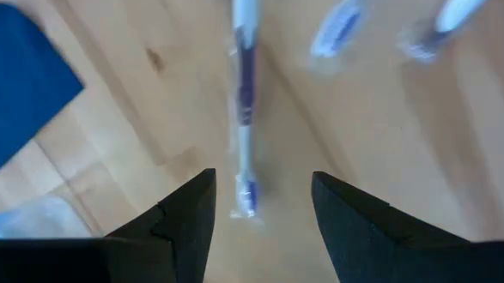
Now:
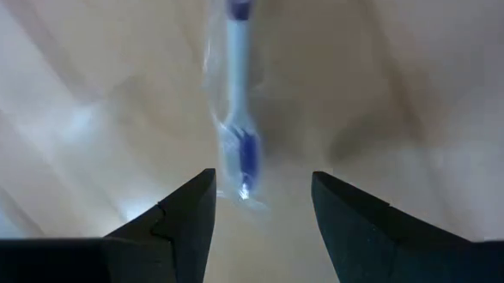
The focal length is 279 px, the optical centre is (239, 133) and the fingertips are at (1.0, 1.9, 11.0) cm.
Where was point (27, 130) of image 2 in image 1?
[118, 179]
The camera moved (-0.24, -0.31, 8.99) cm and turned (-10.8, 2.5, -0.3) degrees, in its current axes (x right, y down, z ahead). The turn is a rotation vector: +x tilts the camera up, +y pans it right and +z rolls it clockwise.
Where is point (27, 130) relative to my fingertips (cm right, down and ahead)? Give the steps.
In image 1: (118, 179)
Lens distortion: small
Corrected for the turn = (118, 179) rotated by (10.8, -2.5, 0.3) degrees = (105, 126)
Disparity in x = 105 - 27 = 78 px
Pixels from centre = 105 - 239 = -134 px
Depth = (focal length × move right - pixels from centre × move ahead) / disparity = (279 × (-0.24) - (-134) × 8.99) / 78 = (-66.96 - (-1204.66)) / 78 = 1137.7 / 78 = 14.6 cm
Right of the camera ≈ -11.3 cm
Down from the camera ≈ -0.1 cm
From the fingertips = (right, down, depth) - fingertips = (-11.3, -0.1, 14.6) - (1.0, 1.9, 11.0) = (-12.3, -2.0, 3.6) cm
Would closing now pinch that exact spot? no
